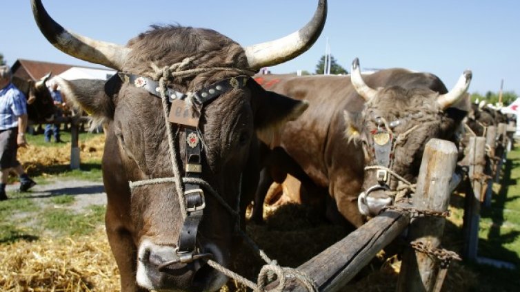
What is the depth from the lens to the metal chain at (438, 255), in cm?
236.7
